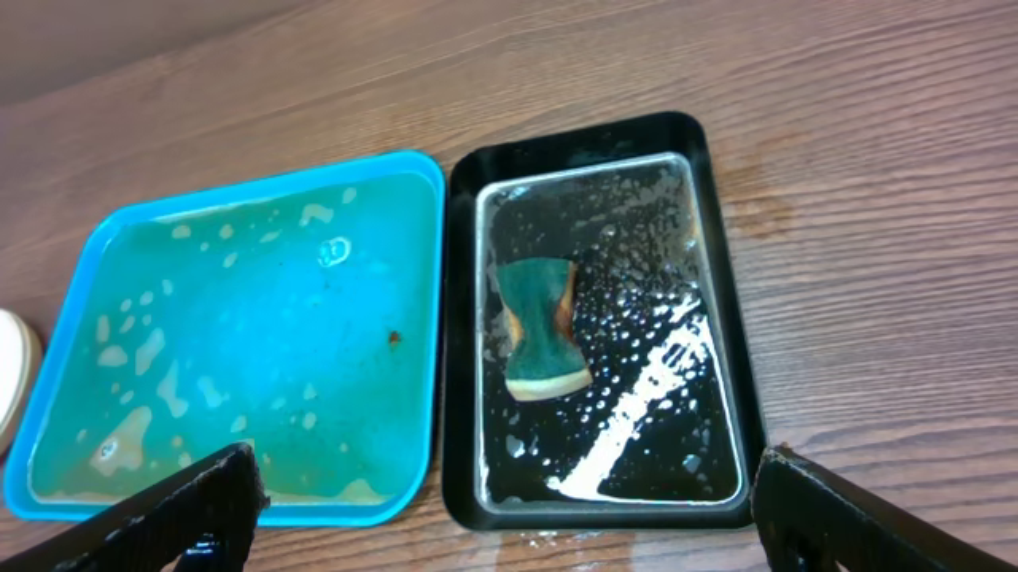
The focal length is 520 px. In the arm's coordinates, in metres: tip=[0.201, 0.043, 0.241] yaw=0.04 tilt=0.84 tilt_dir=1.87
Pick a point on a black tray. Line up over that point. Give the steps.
Black tray: at (567, 161)
Going straight down, the gripper lands at: (615, 485)
Error right in the picture ≈ -0.021 m
Error up in the picture ≈ 0.236 m
Picture right, in the arm's axes = (cos(yaw), sin(yaw)) = (cos(0.04), sin(0.04)) = (0.999, 0.040)
Picture up, in the arm's axes = (-sin(yaw), cos(yaw)) = (-0.040, 0.999)
Move = error right × picture right + error up × picture up = -0.021 × (0.999, 0.040) + 0.236 × (-0.040, 0.999) = (-0.030, 0.235) m
New position = tip + move = (0.201, 0.043) + (-0.030, 0.235) = (0.171, 0.278) m
Length of the move = √((-0.030)² + 0.235²) = 0.237 m
Already lined up (within 0.02 m)? 0.237 ≥ 0.02, so no
